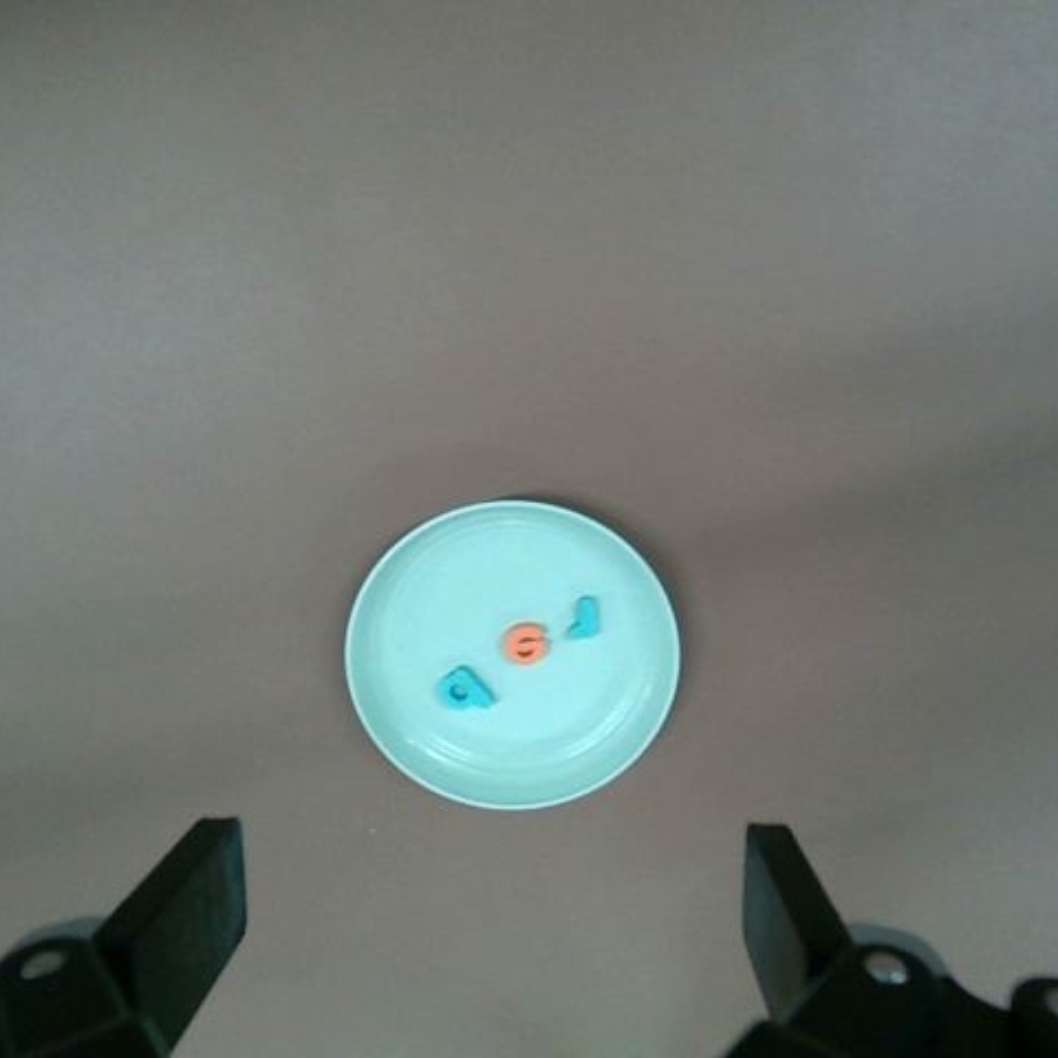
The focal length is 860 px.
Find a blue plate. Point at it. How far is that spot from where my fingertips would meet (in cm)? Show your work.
Where the fingertips would meet: pixel (502, 843), depth ≈ 16.4 cm
Blue plate: pixel (512, 629), depth ≈ 52.4 cm
Ahead = object depth - fingertip depth = 52.4 - 16.4 = 36.0 cm
Right of the fingertips ≈ -1.7 cm
Down from the fingertips ≈ 0.0 cm
Straight-line distance = sqrt(ahead^2 + right^2 + down^2) = sqrt(36.0^2 + (-1.7)^2 + 0.0^2) = 36.0 cm
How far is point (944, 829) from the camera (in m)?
0.57
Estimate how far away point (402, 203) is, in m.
0.46
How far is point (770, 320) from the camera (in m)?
0.48
